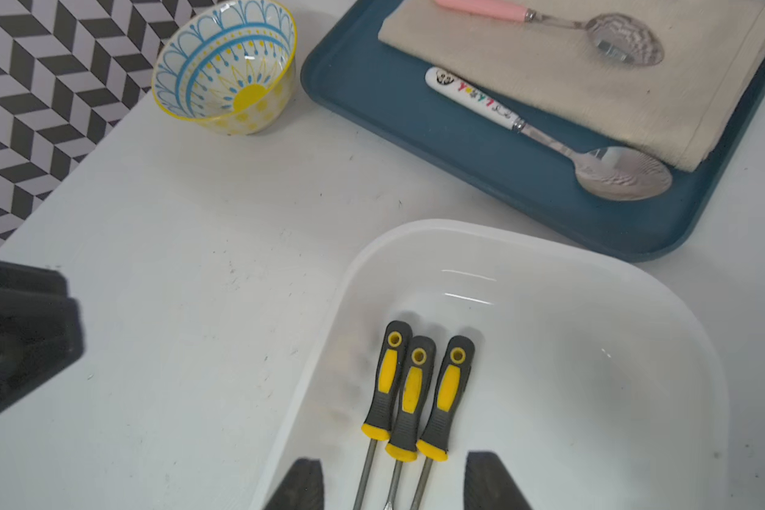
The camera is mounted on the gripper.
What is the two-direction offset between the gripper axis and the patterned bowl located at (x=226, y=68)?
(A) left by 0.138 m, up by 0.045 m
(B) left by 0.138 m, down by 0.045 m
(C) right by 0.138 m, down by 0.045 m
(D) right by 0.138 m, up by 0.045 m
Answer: A
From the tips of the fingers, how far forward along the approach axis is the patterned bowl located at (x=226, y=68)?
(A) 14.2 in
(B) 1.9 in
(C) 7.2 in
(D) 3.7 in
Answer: A
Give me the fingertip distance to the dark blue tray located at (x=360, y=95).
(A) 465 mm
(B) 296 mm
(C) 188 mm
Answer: B
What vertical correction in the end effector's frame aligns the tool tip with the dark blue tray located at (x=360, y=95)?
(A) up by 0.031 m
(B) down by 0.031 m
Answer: A
